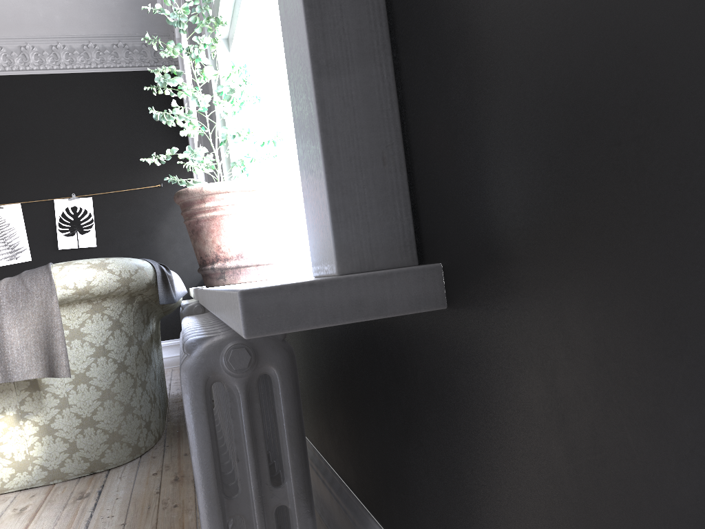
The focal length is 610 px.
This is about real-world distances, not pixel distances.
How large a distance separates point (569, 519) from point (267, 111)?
2.25 metres

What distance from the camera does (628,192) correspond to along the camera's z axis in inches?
20.1

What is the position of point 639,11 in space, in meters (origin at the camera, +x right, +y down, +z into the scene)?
(0.22, -0.21, 0.47)

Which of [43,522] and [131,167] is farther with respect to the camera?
[131,167]

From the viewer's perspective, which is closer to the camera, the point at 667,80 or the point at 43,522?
the point at 667,80

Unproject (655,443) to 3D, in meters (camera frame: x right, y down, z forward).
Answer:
(0.26, 0.14, 0.52)

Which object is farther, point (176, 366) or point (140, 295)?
point (176, 366)

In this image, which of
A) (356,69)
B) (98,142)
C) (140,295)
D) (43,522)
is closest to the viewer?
(356,69)

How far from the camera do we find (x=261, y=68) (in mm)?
2594

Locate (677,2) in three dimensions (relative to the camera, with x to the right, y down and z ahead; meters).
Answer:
(0.23, -0.20, 0.44)

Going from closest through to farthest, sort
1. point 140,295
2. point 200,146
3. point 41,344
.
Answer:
point 41,344
point 140,295
point 200,146

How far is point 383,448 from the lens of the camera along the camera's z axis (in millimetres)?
1298

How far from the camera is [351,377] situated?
148cm

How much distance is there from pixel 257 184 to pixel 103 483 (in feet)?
6.29

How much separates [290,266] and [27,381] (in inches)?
62.6

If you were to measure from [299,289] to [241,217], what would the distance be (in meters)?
1.28

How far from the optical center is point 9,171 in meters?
6.81

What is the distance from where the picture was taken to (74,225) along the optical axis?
6959 mm

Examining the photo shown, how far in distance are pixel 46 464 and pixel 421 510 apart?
8.85ft

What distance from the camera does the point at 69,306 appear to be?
3.15 meters

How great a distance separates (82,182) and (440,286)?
23.0 ft

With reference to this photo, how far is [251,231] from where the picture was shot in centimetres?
208

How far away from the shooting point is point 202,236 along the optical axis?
2071 mm
